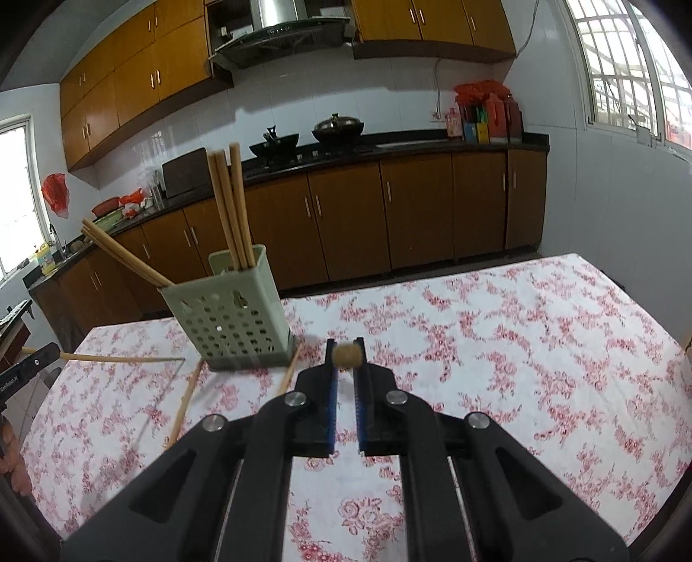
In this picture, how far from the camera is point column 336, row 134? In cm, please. 136.6
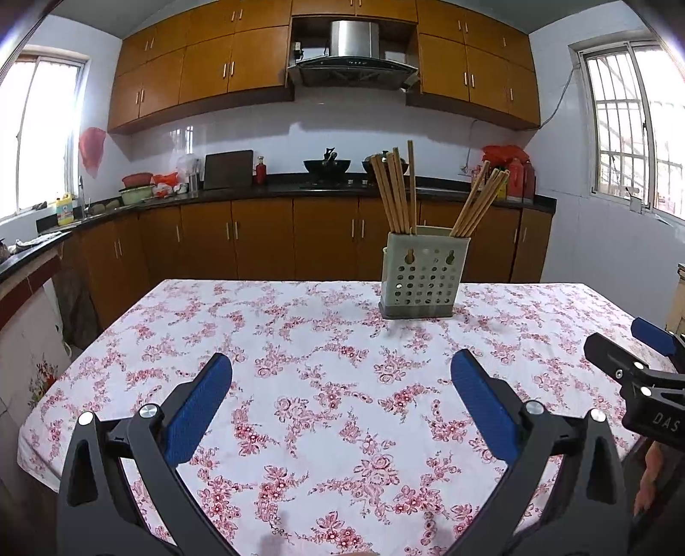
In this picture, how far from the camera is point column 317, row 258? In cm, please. 160.6
